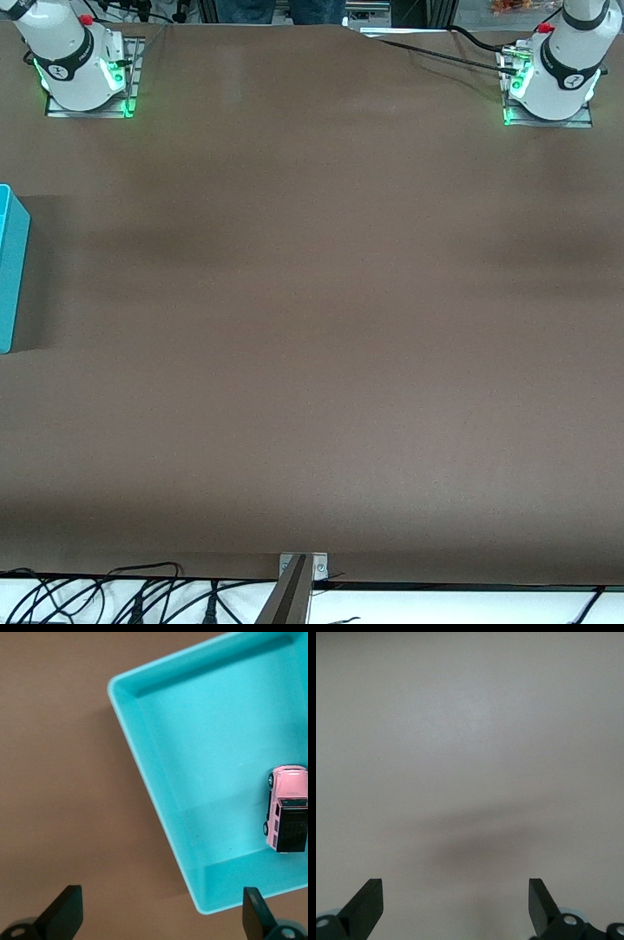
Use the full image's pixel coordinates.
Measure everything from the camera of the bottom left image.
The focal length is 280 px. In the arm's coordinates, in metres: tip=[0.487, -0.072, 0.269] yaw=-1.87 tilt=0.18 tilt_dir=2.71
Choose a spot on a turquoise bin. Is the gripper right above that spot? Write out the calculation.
Turquoise bin: pixel (224, 749)
Going straight down, the gripper lands at: (178, 782)
Offset right in the image ≈ 0.069 m
Offset up in the image ≈ 0.050 m
Image right, in the arm's axes = (cos(yaw), sin(yaw)) = (cos(-1.87), sin(-1.87)) = (-0.295, -0.956)
Image up, in the arm's axes = (-sin(yaw), cos(yaw)) = (0.956, -0.295)
Move = offset right * image right + offset up * image up = 0.069 * (-0.295, -0.956) + 0.050 * (0.956, -0.295) = (0.027, -0.081) m
New position = tip + move = (0.487, -0.072) + (0.027, -0.081) = (0.514, -0.153) m
Length of the move = sqrt(0.027^2 + (-0.081)^2) = 0.085 m
Lined up (within 0.02 m)? 0.085 >= 0.02, so no
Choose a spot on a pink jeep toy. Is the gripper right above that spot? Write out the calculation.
Pink jeep toy: pixel (288, 810)
Going straight down, the gripper lands at: (178, 782)
Offset right in the image ≈ 0.152 m
Offset up in the image ≈ -0.027 m
Image right, in the arm's axes = (cos(yaw), sin(yaw)) = (cos(-1.87), sin(-1.87)) = (-0.295, -0.956)
Image up, in the arm's axes = (-sin(yaw), cos(yaw)) = (0.956, -0.295)
Move = offset right * image right + offset up * image up = 0.152 * (-0.295, -0.956) + (-0.027) * (0.956, -0.295) = (-0.071, -0.137) m
New position = tip + move = (0.487, -0.072) + (-0.071, -0.137) = (0.416, -0.209) m
Length of the move = sqrt((-0.071)^2 + (-0.137)^2) = 0.154 m
Lined up (within 0.02 m)? 0.154 >= 0.02, so no
